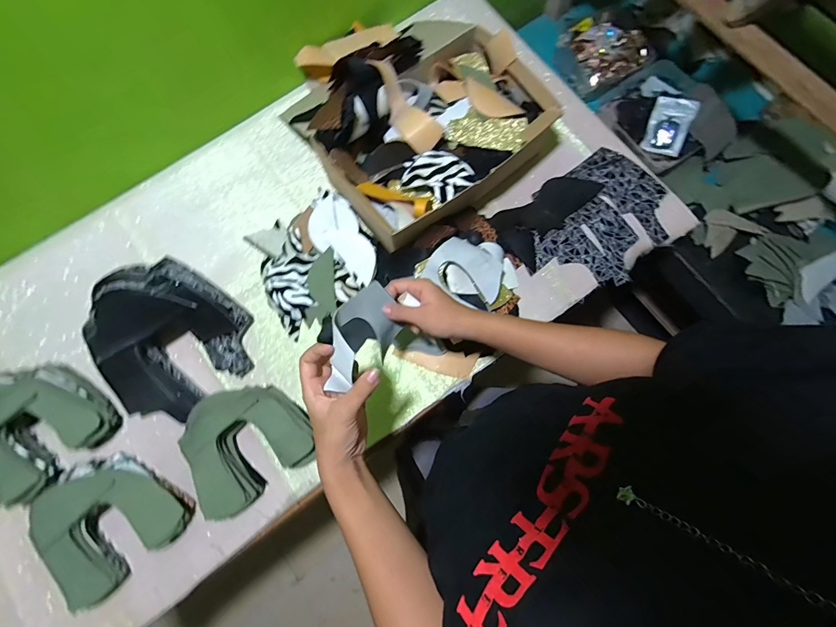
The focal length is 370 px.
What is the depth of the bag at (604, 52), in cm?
78.4
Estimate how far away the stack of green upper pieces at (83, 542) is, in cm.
50.9
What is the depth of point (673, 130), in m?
0.709
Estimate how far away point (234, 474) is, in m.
0.493
